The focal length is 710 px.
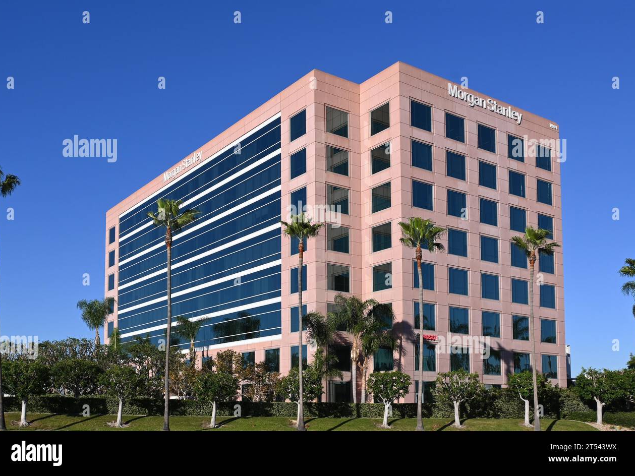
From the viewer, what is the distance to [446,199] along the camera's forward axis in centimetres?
7426

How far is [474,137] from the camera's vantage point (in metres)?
78.8

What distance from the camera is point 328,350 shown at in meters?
67.2

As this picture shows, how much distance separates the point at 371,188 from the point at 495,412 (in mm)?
25040

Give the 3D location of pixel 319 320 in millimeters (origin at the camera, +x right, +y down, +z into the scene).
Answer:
(188, 7697, 65690)

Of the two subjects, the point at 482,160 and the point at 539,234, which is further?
the point at 482,160

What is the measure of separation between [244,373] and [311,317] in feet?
36.5

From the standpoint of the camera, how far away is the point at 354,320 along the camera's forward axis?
65144 mm

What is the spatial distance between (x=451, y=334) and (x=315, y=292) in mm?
14448

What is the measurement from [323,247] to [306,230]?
15746 millimetres

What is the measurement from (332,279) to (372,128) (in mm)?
16455

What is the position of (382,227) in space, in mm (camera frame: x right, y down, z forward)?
(6566, -1095, 71474)

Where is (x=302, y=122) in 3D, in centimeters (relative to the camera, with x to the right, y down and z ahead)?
(-154, -1214, 7456)

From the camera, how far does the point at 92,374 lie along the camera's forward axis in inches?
2641

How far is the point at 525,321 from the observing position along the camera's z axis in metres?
79.7

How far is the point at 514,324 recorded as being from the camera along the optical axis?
78.4m

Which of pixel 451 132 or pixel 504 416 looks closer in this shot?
pixel 504 416

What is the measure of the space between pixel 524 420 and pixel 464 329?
14.4 meters

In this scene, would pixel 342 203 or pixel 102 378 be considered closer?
pixel 102 378

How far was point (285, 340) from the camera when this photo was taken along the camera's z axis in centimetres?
7211

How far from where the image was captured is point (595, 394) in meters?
65.1
